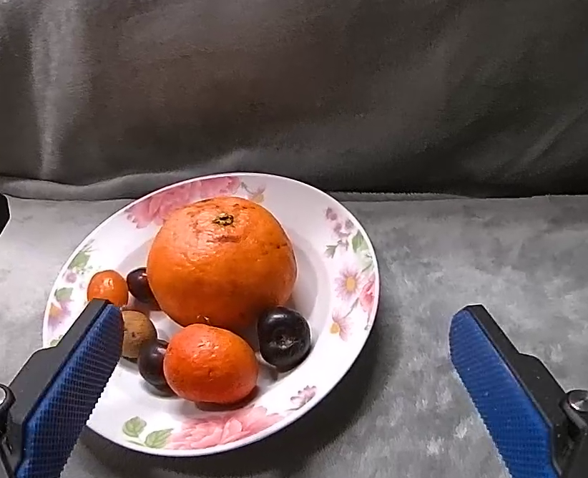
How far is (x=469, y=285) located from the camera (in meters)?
0.226

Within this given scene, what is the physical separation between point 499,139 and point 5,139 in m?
0.402

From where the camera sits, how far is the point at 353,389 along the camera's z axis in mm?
196

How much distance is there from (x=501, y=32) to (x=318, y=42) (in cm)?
10.4

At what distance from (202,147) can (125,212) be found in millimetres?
74

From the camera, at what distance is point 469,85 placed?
0.228 metres

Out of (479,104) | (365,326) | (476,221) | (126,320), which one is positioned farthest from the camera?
(476,221)

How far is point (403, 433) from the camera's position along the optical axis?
17.7 centimetres

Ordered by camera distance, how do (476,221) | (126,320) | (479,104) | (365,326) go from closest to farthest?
(365,326) < (126,320) < (479,104) < (476,221)

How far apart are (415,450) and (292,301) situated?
0.100 meters

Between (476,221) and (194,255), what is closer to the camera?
(194,255)

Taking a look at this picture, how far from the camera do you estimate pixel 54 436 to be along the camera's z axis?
0.072 metres

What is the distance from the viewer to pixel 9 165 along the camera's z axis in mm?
361

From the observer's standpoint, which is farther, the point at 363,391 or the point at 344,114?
the point at 344,114

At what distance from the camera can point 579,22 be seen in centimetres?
18.4

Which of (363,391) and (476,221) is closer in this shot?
(363,391)

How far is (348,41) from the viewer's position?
226 millimetres

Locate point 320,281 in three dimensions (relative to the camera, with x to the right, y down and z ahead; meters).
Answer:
(0.014, 0.022, 0.230)

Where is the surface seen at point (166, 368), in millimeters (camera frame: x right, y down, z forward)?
(-54, 57, 180)

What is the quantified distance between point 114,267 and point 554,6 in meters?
0.295

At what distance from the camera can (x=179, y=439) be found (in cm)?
16.3

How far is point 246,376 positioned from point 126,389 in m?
0.068

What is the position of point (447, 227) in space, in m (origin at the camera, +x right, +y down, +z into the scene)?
(0.094, -0.005, 0.258)
